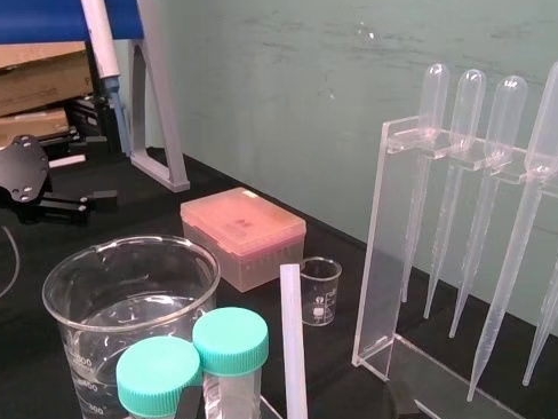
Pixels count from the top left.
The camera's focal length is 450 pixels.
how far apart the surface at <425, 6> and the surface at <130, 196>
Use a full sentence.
The vector from the surface at <425, 6> to the surface at <130, 196> has a length of 51.3 cm.

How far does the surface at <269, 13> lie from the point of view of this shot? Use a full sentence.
The surface at <269, 13> is at a depth of 95.3 cm.

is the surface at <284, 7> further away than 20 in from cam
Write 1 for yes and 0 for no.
1

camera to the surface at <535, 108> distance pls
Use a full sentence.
Relative to the camera, the surface at <535, 108> sits at a depth of 60.0 cm.

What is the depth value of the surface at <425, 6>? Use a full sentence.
The camera is separated from the surface at <425, 6> by 68.6 cm.

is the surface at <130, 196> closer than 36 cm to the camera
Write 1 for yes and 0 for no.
0

